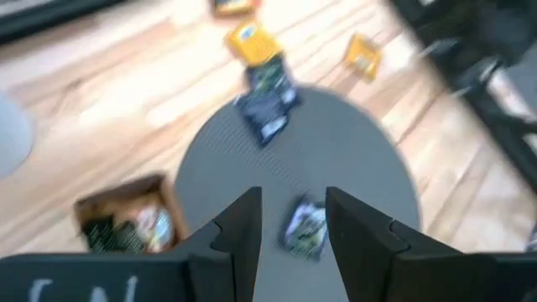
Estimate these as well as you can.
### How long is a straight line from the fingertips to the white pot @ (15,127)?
Around 27.2 cm, I'd say.

